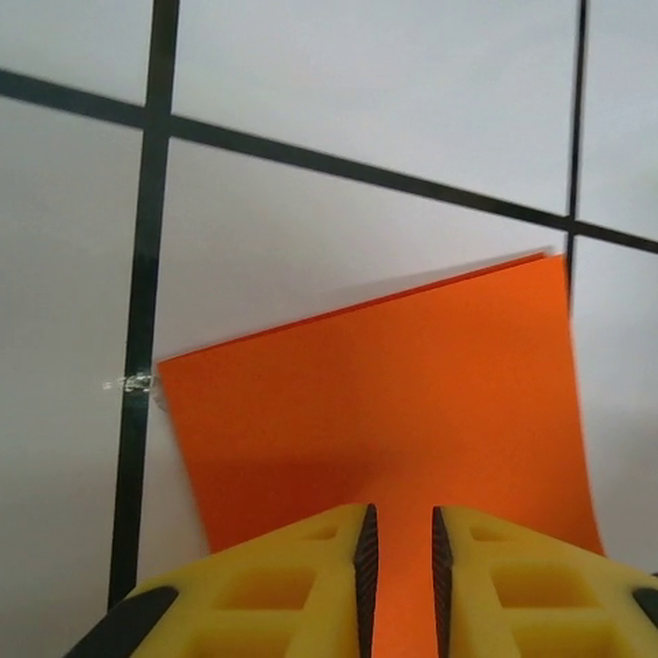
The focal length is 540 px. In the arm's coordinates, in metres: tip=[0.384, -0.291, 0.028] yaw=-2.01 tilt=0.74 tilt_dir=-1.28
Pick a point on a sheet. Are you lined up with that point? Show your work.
Sheet: pixel (387, 398)
Where the gripper would land if lowered vertically: (356, 503)
Offset right in the image ~ 0.007 m
Offset up in the image ~ 0.021 m
Image right, in the arm's axes = (cos(yaw), sin(yaw)) = (cos(-2.01), sin(-2.01)) = (-0.425, -0.905)
Image up, in the arm's axes = (-sin(yaw), cos(yaw)) = (0.905, -0.425)
Move = offset right * image right + offset up * image up = 0.007 * (-0.425, -0.905) + 0.021 * (0.905, -0.425) = (0.016, -0.015) m
New position = tip + move = (0.384, -0.291) + (0.016, -0.015) = (0.400, -0.306) m
Distance to move = sqrt(0.016**2 + (-0.015)**2) = 0.022 m
Lined up (within 0.02 m)? 0.022 >= 0.02, so no
